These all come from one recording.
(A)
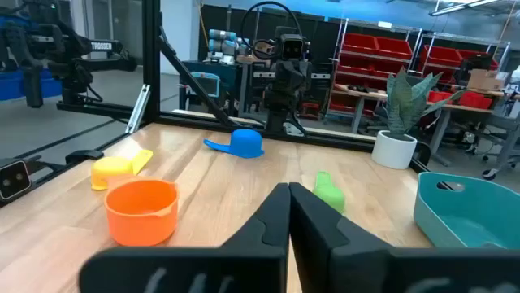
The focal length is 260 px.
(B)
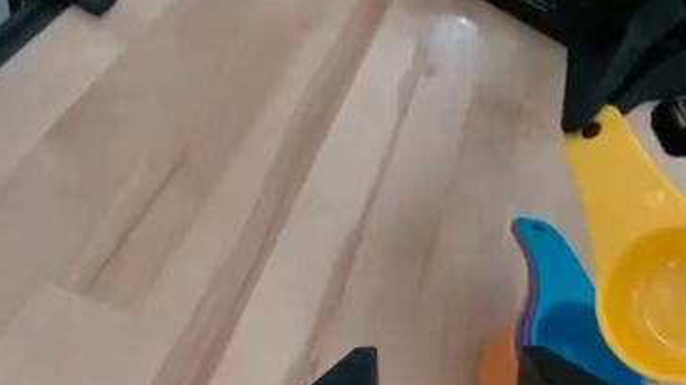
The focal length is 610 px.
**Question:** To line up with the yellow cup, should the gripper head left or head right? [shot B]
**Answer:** right

